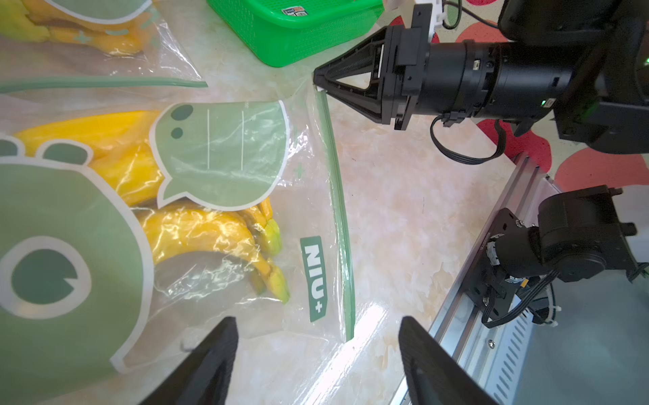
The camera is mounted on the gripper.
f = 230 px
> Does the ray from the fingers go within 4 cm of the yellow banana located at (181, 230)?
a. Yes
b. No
b
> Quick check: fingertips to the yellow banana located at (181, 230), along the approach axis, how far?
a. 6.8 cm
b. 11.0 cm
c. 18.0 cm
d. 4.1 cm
a
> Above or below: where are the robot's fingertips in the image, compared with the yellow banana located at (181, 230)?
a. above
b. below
b
